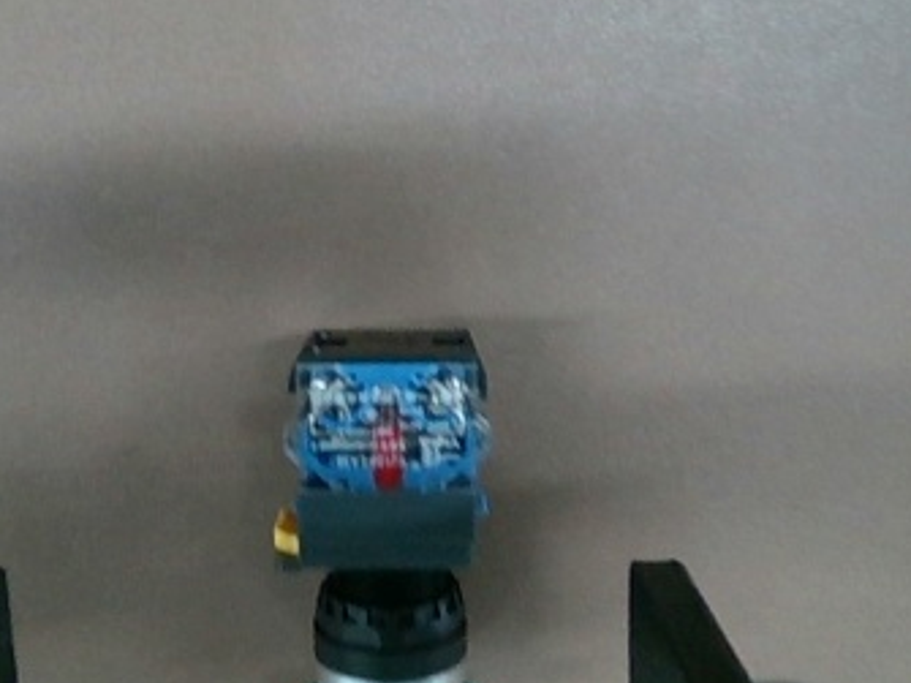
(1) What's the forward offset of the button at <384, 556> from the fingertips along the tool axis (centimeters)? Leave out the unit.
Solution: 2.2
(2) Before grasping the button at <384, 556>, should you move the gripper right? Write 1 for yes and 0 for no.
Solution: 1
